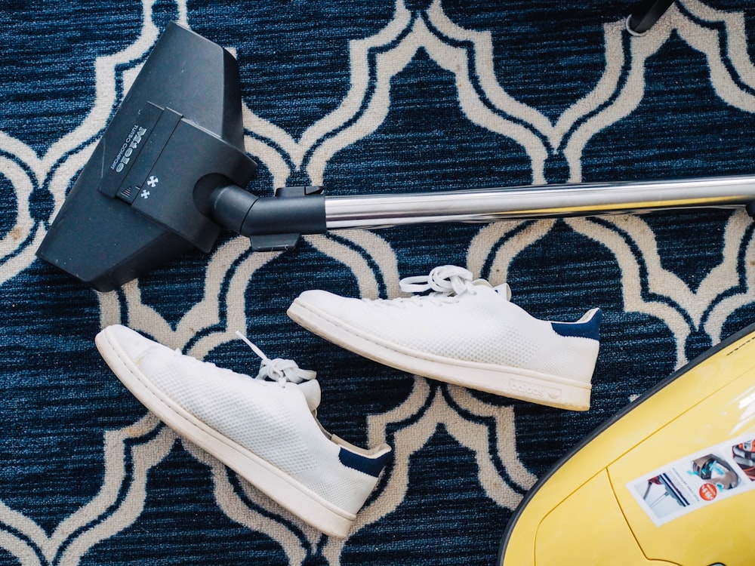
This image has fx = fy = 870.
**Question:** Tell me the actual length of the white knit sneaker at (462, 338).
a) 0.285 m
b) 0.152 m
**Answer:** a)

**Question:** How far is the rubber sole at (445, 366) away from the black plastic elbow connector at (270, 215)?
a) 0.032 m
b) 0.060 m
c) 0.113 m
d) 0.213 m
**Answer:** d)

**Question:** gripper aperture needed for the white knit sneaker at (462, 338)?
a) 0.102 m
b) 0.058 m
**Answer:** a)

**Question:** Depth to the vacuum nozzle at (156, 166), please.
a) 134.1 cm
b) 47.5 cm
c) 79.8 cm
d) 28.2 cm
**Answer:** c)

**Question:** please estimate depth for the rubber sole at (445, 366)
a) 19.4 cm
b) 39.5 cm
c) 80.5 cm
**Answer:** c)

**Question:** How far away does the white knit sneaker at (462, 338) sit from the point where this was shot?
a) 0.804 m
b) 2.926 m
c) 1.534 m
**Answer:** a)

